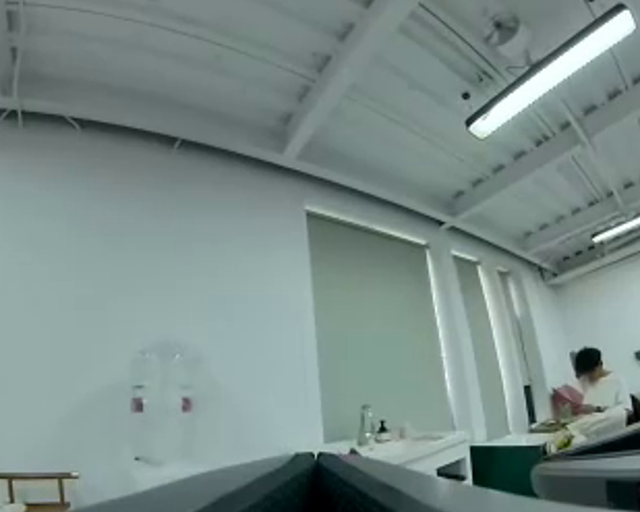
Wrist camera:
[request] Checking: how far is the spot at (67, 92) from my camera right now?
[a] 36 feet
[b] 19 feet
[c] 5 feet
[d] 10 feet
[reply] c
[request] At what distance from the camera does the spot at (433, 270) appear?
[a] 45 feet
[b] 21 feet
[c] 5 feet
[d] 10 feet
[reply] d
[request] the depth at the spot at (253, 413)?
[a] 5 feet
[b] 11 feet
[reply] a
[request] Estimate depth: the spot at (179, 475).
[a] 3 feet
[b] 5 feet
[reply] a
